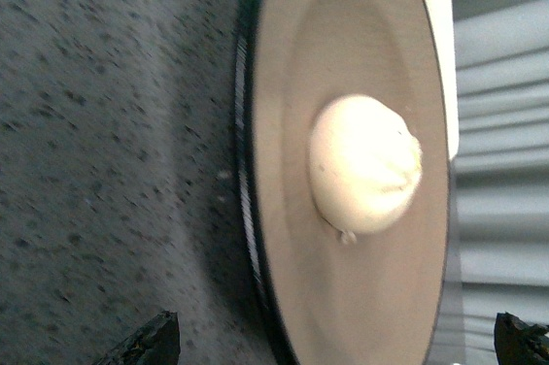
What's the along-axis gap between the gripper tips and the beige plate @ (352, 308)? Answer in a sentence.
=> The gripper's remaining advance to be level with the beige plate @ (352, 308) is 68 mm.
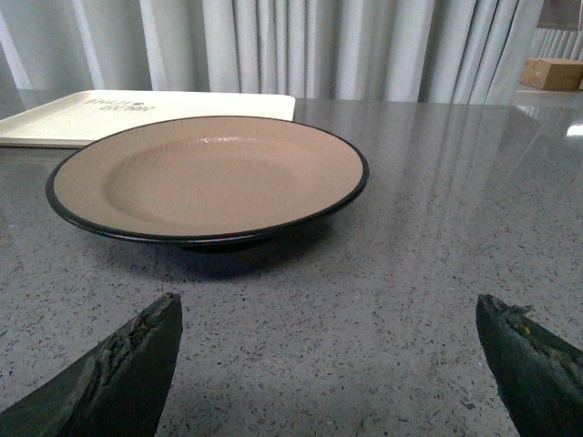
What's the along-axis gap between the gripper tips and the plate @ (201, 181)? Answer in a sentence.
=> The gripper's remaining advance to be level with the plate @ (201, 181) is 202 mm.
